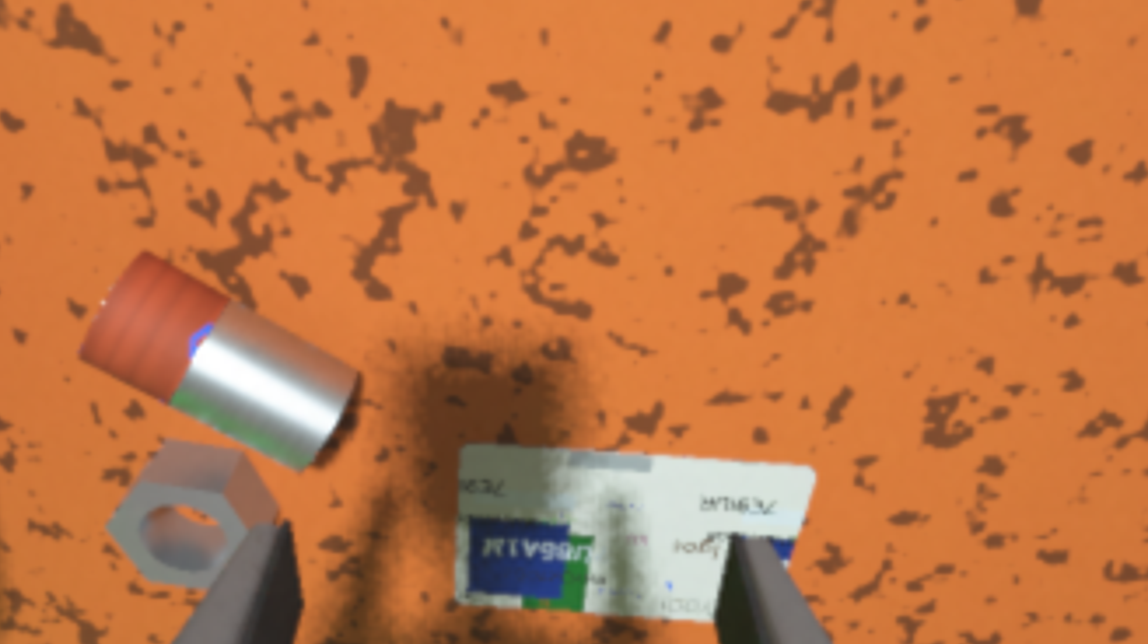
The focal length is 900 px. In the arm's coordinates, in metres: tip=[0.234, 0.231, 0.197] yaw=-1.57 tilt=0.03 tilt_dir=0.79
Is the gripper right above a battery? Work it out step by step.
Battery: at (218, 362)
Going straight down, the gripper lands at: (527, 240)
Error right in the image ~ -0.060 m
Error up in the image ~ -0.018 m
Image right, in the arm's axes = (cos(yaw), sin(yaw)) = (cos(-1.57), sin(-1.57)) = (0.001, -1.000)
Image up, in the arm's axes = (-sin(yaw), cos(yaw)) = (1.000, 0.001)
Move = error right * image right + error up * image up = -0.060 * (0.001, -1.000) + (-0.018) * (1.000, 0.001) = (-0.018, 0.060) m
Goal = tip + move = (0.234, 0.231) + (-0.018, 0.060) = (0.216, 0.291) m
Length of the move = sqrt((-0.018)**2 + 0.060**2) = 0.063 m
Lined up (within 0.02 m)? 0.063 >= 0.02, so no
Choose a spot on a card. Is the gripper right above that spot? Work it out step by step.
Card: at (614, 526)
Going straight down, the gripper lands at: (527, 240)
Error right in the image ~ 0.025 m
Error up in the image ~ -0.076 m
Image right, in the arm's axes = (cos(yaw), sin(yaw)) = (cos(-1.57), sin(-1.57)) = (0.001, -1.000)
Image up, in the arm's axes = (-sin(yaw), cos(yaw)) = (1.000, 0.001)
Move = error right * image right + error up * image up = 0.025 * (0.001, -1.000) + (-0.076) * (1.000, 0.001) = (-0.076, -0.025) m
Goal = tip + move = (0.234, 0.231) + (-0.076, -0.025) = (0.158, 0.206) m
Length of the move = sqrt((-0.076)**2 + (-0.025)**2) = 0.080 m
Lined up (within 0.02 m)? 0.080 >= 0.02, so no
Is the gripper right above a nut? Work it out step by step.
Nut: at (176, 533)
Going straight down, the gripper lands at: (527, 240)
Error right in the image ~ -0.085 m
Error up in the image ~ -0.080 m
Image right, in the arm's axes = (cos(yaw), sin(yaw)) = (cos(-1.57), sin(-1.57)) = (0.001, -1.000)
Image up, in the arm's axes = (-sin(yaw), cos(yaw)) = (1.000, 0.001)
Move = error right * image right + error up * image up = -0.085 * (0.001, -1.000) + (-0.080) * (1.000, 0.001) = (-0.080, 0.085) m
Goal = tip + move = (0.234, 0.231) + (-0.080, 0.085) = (0.154, 0.316) m
Length of the move = sqrt((-0.080)**2 + 0.085**2) = 0.117 m
Lined up (within 0.02 m)? 0.117 >= 0.02, so no
